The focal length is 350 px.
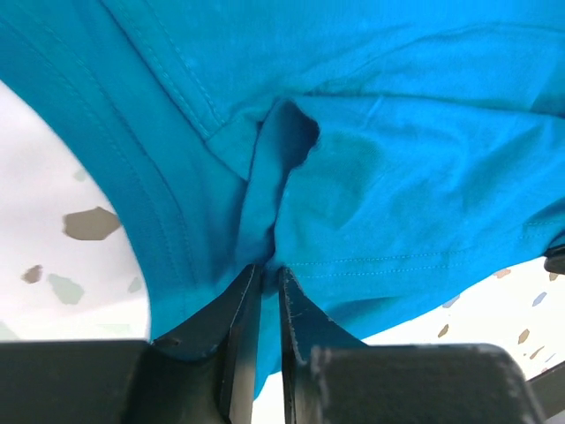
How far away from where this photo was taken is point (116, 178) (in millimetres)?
121

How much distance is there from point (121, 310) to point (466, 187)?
0.553ft

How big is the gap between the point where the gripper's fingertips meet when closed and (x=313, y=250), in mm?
23

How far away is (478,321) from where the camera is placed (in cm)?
25.8

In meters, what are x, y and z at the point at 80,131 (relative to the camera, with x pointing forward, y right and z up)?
(0.111, -0.067, 0.027)

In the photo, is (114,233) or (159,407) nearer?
(159,407)

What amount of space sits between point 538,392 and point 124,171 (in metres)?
0.456

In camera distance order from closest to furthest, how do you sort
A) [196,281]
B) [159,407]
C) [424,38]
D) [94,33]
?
[159,407] → [94,33] → [424,38] → [196,281]

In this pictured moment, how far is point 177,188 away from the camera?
13.0 cm

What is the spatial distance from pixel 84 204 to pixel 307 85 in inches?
3.60

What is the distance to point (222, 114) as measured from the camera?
121 millimetres

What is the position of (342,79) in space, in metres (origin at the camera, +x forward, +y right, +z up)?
(0.127, 0.020, 0.050)

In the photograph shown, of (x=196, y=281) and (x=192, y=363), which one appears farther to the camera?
(x=196, y=281)

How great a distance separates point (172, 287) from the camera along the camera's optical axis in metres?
0.150

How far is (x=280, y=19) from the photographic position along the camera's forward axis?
112 millimetres

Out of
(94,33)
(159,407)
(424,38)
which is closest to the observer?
(159,407)

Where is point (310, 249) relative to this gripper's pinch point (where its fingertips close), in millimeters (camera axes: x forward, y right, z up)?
(6, 18, 9)

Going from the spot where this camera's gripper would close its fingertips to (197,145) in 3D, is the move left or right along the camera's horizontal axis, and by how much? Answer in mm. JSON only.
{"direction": "left", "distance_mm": 25}

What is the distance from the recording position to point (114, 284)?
0.143m

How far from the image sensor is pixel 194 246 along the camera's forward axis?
0.144 meters

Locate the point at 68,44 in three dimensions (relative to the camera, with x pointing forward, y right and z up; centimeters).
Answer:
(9.9, -6.4, 4.9)

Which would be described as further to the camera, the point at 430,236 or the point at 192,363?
the point at 430,236

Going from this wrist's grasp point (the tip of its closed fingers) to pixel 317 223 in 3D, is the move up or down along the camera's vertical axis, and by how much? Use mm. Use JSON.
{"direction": "up", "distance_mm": 21}

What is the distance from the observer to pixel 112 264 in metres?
0.139

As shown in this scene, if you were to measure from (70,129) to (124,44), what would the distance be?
0.032 metres

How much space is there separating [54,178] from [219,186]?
0.056 metres

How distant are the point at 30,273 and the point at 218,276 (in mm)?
71
